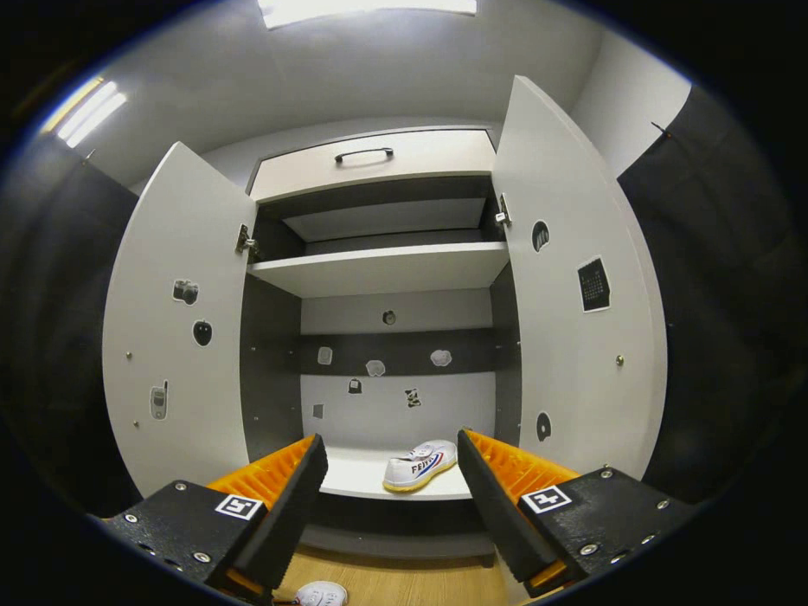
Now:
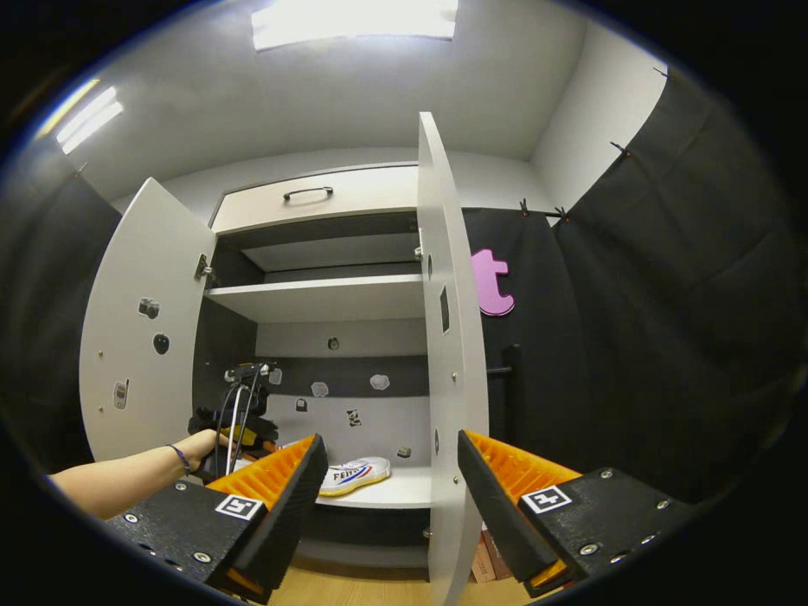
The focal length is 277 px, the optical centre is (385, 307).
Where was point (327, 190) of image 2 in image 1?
[386, 151]
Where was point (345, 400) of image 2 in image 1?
[404, 379]
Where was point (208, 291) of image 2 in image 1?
[251, 266]
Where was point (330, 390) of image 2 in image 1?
[386, 368]
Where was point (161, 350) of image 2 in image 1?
[203, 340]
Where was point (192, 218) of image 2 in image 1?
[227, 185]
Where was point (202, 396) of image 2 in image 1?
[250, 386]
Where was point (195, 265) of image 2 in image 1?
[235, 237]
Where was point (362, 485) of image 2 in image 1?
[435, 474]
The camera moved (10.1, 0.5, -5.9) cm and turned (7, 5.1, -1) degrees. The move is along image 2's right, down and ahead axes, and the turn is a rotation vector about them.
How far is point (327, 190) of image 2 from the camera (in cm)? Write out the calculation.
Same point in image 1: (386, 151)
Lens distortion: too large to triangulate
Depth by eye ≈ 61.1 cm
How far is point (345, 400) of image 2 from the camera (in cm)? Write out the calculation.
Same point in image 1: (404, 379)
Lens distortion: too large to triangulate
Depth by eye ≈ 79.7 cm
